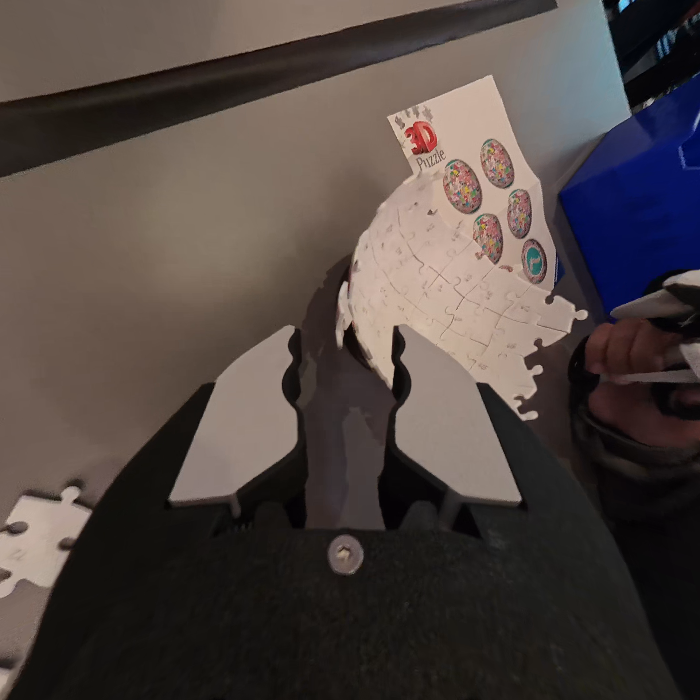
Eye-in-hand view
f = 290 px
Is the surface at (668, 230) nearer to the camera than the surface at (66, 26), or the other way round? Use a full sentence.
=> The nearer to the camera, of the surface at (66, 26) and the surface at (668, 230), is the surface at (66, 26).
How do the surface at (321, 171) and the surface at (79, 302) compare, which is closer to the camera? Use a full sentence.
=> Checking the surface at (321, 171) against the surface at (79, 302), the one with less depth is the surface at (79, 302).
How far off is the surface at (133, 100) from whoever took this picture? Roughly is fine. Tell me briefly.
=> The scene depth at the surface at (133, 100) is 14 cm.
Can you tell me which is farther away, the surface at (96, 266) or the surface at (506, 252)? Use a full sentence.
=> Comparing the surface at (96, 266) with the surface at (506, 252), the object at greater depth is the surface at (506, 252).
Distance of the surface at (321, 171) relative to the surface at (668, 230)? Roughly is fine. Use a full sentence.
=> Measured point to point, the surface at (668, 230) and the surface at (321, 171) are 33 cm apart.
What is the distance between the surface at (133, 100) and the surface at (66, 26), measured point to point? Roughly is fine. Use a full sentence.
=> The Euclidean distance from the surface at (133, 100) to the surface at (66, 26) measures 3 cm.
